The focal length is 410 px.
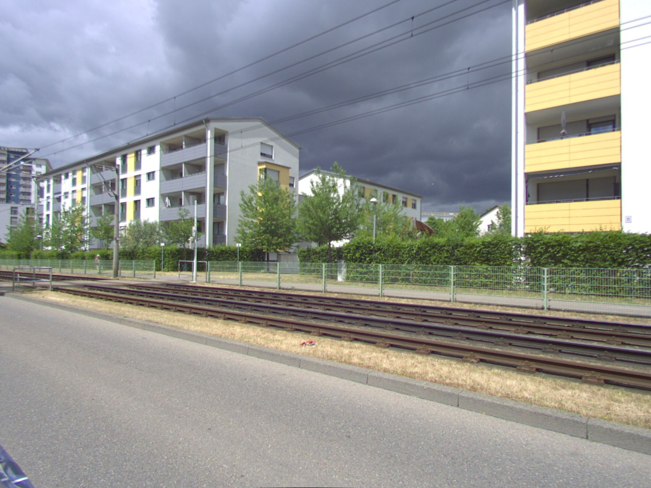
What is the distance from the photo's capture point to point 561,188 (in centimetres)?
2015

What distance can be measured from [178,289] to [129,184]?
31696 millimetres

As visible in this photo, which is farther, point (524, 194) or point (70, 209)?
point (70, 209)

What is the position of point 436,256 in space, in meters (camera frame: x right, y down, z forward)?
(4.91, 0.54, 18.33)

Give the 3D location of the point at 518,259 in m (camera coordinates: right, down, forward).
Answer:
(7.53, 0.60, 16.24)

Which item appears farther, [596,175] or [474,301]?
[596,175]

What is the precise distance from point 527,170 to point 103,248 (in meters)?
47.5

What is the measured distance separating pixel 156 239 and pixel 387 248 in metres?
23.3

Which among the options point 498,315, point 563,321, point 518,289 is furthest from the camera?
point 518,289

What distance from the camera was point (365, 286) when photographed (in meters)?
17.9

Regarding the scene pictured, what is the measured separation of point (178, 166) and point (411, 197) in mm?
35369

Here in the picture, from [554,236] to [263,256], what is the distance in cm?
2344

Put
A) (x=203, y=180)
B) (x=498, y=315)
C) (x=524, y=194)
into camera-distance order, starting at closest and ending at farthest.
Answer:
(x=498, y=315), (x=524, y=194), (x=203, y=180)

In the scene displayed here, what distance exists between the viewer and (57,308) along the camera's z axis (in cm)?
1038

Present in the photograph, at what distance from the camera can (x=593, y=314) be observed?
33.8 ft

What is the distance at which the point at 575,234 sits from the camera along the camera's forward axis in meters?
15.1

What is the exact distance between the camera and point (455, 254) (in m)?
17.8

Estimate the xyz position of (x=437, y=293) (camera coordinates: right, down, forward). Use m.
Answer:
(4.04, 1.77, 14.97)

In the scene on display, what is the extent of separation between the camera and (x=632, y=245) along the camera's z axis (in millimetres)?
13924

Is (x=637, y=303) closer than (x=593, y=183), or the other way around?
(x=637, y=303)

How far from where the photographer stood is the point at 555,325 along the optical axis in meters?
9.33

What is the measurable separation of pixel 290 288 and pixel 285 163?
96.2 ft

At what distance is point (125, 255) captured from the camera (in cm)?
3699
